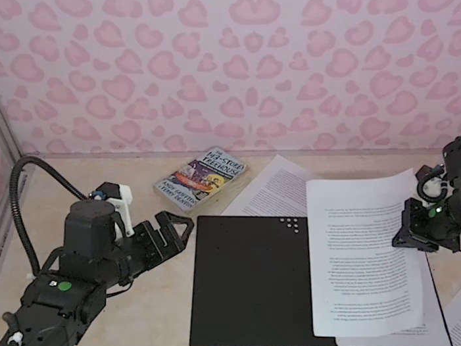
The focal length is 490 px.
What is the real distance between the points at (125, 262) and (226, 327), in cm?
32.6
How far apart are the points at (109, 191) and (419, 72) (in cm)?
75.6
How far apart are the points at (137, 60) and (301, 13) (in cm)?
36.0
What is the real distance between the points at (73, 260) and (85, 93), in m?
0.616
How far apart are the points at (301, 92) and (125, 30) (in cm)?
41.1
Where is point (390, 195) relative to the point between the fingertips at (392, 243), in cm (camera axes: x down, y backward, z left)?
-8.6, -5.5, -1.4
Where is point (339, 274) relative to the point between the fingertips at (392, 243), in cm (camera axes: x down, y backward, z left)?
5.7, -0.1, 9.5
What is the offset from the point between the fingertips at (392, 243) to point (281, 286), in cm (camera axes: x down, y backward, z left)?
10.0, -12.2, 18.5
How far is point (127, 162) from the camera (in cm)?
123.3
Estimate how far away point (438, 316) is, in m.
0.954
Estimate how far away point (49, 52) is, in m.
1.051
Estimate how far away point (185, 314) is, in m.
0.965
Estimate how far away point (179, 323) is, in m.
0.949
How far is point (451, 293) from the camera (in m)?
0.983
